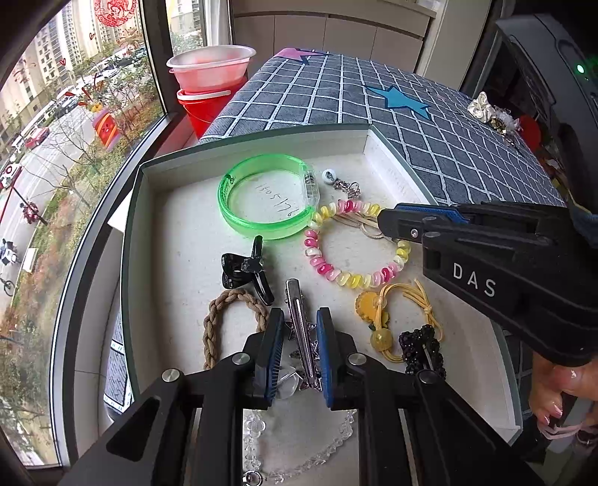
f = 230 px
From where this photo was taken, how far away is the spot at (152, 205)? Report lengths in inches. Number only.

6.1

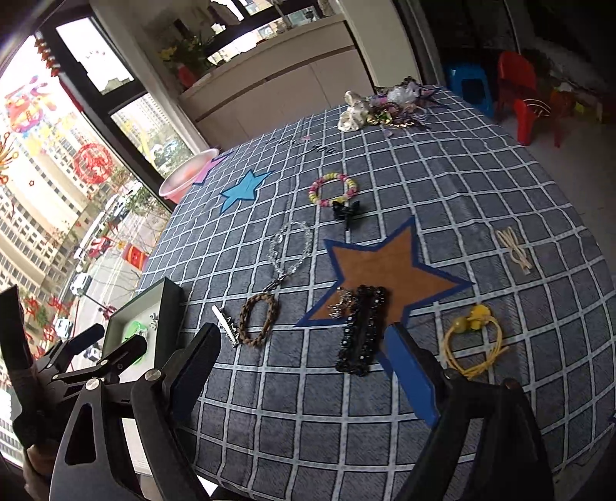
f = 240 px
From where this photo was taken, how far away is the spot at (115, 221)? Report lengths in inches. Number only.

36.6

